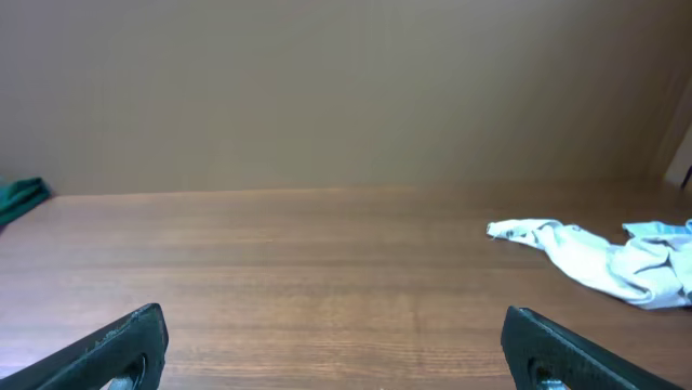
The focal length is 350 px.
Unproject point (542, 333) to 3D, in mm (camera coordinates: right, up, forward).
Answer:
(45, -31, 79)

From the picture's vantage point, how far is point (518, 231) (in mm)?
453

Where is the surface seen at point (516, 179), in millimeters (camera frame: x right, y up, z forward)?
(307, 26, 618)

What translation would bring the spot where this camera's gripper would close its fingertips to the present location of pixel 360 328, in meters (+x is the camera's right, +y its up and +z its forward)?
(0.017, -0.094, 0.240)

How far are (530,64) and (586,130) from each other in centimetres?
15.7

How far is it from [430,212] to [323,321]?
0.840 ft

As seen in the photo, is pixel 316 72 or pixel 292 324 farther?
pixel 316 72

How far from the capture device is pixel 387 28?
0.51m

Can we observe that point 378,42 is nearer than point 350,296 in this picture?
No

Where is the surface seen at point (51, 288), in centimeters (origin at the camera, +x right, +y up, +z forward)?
(-34.3, -11.2, 40.9)

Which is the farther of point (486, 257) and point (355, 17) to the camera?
point (355, 17)

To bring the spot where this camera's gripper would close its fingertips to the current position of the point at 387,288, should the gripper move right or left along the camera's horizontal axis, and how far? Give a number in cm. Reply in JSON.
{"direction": "right", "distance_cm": 4.9}

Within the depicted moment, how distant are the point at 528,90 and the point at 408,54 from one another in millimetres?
200

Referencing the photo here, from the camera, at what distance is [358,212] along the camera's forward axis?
53.9 cm

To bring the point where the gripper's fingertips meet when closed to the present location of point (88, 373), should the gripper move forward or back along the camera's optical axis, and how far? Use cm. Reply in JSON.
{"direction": "back", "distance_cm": 3.0}

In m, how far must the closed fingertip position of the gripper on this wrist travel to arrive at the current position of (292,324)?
0.27

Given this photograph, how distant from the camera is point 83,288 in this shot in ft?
1.33

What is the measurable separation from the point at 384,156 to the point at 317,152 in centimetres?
11.5

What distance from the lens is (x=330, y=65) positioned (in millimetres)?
534

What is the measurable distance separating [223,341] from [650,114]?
70.6 cm

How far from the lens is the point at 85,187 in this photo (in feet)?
2.11

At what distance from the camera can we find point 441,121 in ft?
1.88

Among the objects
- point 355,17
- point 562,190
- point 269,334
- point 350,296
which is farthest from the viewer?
point 562,190

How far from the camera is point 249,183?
24.81 inches

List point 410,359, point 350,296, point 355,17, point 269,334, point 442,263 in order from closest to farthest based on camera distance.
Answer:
point 410,359
point 269,334
point 350,296
point 442,263
point 355,17

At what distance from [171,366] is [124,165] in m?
0.44

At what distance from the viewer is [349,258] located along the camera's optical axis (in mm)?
437
